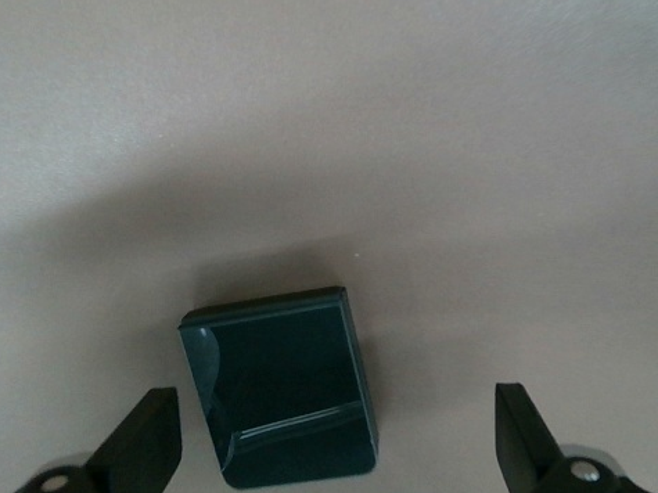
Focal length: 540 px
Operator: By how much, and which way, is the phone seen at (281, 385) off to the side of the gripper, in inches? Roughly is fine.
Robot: It's 1 in to the left.
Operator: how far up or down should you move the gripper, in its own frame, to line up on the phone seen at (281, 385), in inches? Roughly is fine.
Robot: Go 1 in down.
